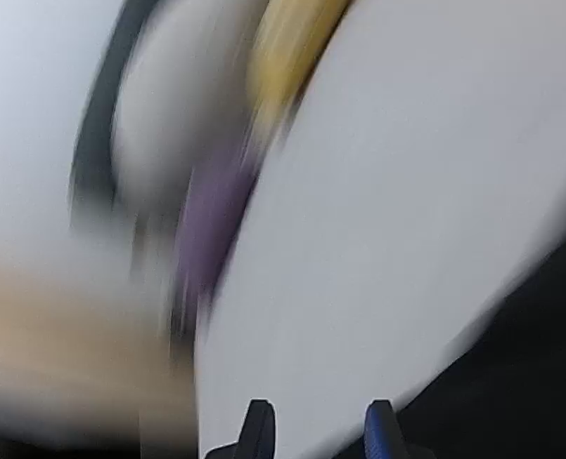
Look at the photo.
Query: Which of the spot at (454,7) or the spot at (455,333) is the shorter distance from the camera? Answer in JSON.
Result: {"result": "spot at (455,333)"}
Query: Is the spot at (448,355) nearer to the camera than the spot at (36,453), or the other way round? Answer in JSON.
Result: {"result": "spot at (448,355)"}
Query: Guess how far the spot at (473,406) is from the lens. Measure in millimeters. Answer in JSON.
Result: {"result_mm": 189}
Query: The spot at (454,7) to the spot at (448,355), how far? Measure in millimeters. Answer in JSON.
Result: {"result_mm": 321}
Query: Distance from camera to the spot at (524,220): does it exceed 90 millimeters? Answer in JSON.
Result: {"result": true}
